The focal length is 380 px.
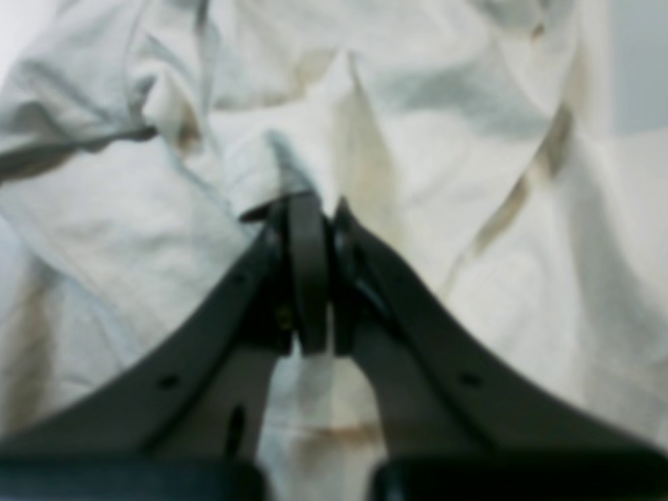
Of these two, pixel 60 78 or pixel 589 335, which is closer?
pixel 60 78

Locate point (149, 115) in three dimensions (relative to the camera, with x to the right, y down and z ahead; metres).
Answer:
(-0.063, -0.046, 0.127)

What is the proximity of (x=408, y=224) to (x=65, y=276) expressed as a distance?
122 millimetres

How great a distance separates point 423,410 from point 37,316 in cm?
13.6

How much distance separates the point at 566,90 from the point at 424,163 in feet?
0.318

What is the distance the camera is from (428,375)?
6.1 centimetres

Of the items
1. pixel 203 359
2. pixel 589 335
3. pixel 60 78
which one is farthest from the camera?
pixel 589 335

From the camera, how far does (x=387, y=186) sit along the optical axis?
0.145 m

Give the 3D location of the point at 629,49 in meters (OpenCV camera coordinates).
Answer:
(0.153, -0.104, 0.199)

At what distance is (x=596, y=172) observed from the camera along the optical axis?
0.181m

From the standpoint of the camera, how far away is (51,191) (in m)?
0.126

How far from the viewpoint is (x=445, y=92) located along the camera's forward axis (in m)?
0.152

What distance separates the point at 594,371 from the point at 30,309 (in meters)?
0.220

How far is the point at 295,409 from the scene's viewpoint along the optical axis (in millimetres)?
136

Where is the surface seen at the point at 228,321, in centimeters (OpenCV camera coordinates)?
(-2.0, 1.4, 7.2)

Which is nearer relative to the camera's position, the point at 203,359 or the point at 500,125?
the point at 203,359

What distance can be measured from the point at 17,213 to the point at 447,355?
14.2cm

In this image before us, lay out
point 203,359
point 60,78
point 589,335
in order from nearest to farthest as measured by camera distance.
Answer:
1. point 203,359
2. point 60,78
3. point 589,335

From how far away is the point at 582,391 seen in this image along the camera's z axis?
0.159 m

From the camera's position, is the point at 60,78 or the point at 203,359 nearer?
the point at 203,359

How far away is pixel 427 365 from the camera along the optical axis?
0.204 feet

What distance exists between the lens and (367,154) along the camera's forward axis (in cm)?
14.5
